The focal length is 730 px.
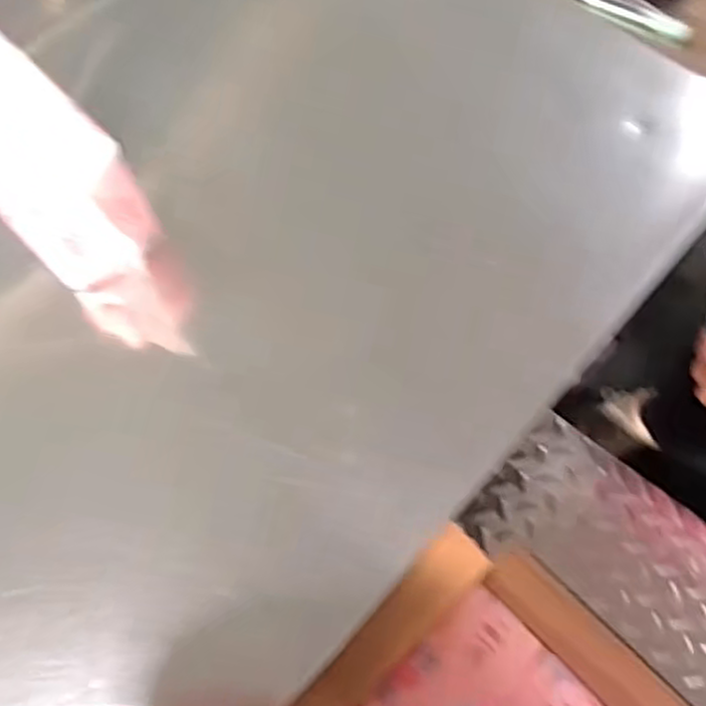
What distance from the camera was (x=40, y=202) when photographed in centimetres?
57.1

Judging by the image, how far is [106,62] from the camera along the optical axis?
0.800 m

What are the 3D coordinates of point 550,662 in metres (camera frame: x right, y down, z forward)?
(0.186, 0.286, 0.676)

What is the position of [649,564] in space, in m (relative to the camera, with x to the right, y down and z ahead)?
(0.352, 0.248, 0.840)

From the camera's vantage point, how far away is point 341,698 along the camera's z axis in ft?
1.952

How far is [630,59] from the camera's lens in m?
0.718

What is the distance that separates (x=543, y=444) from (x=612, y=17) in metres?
0.500

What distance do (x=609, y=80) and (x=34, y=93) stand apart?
527mm

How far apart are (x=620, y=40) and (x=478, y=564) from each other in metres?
0.548

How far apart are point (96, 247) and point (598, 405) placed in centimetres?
104.7

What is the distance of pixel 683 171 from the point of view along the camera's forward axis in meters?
0.655

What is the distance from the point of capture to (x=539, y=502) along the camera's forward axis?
848 mm

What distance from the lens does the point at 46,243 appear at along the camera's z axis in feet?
1.953

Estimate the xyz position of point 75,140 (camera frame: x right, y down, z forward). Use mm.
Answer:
(-198, -155, 552)

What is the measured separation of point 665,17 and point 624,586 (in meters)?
0.634

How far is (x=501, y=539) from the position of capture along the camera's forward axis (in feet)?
2.827

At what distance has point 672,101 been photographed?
26.99 inches

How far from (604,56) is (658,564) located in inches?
22.72
